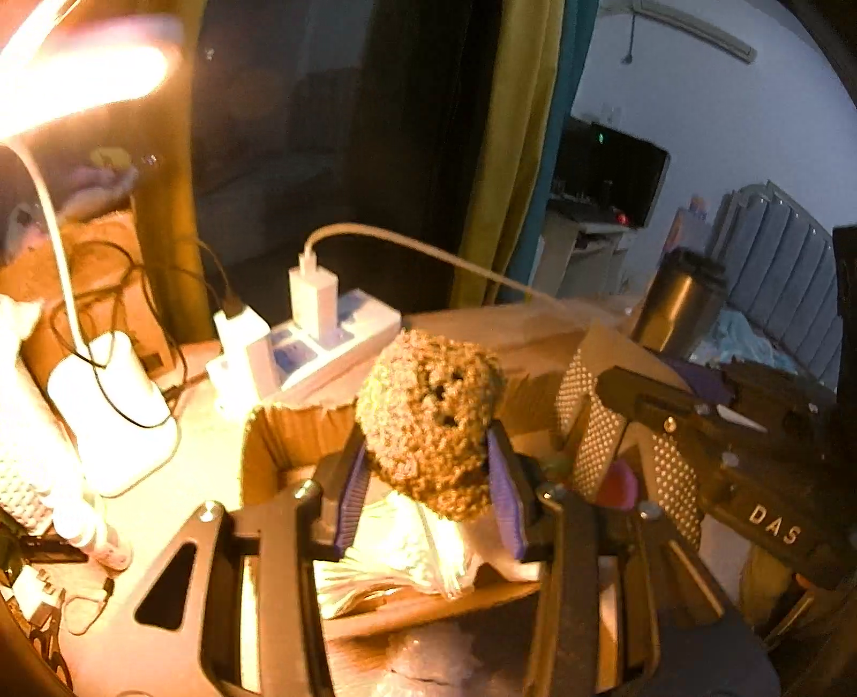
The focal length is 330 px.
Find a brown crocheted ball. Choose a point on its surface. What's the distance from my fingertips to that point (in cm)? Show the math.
Where the fingertips would meet: at (425, 432), depth ≈ 13.1 cm
Brown crocheted ball: at (429, 395), depth ≈ 10.8 cm
Forward = object depth - fingertip depth = 10.8 - 13.1 = -2.3 cm
Right of the fingertips ≈ 0.1 cm
Down from the fingertips ≈ -1.8 cm
Total distance = sqrt(forward^2 + right^2 + down^2) = sqrt((-2.3)^2 + 0.1^2 + (-1.8)^2) = 2.9 cm
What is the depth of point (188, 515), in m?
0.161
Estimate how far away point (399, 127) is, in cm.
67.0
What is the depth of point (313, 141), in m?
0.560
